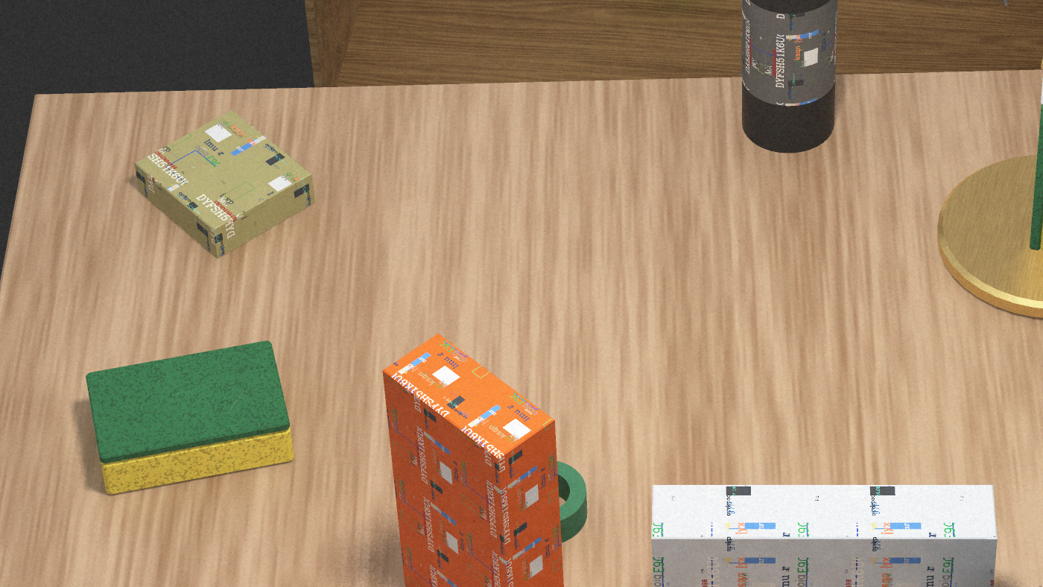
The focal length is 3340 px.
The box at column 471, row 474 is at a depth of 176 centimetres.
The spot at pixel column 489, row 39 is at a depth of 321 centimetres.
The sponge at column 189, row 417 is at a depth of 196 centimetres.
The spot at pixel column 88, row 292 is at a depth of 209 centimetres.
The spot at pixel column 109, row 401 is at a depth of 197 centimetres.
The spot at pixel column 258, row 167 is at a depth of 213 centimetres.
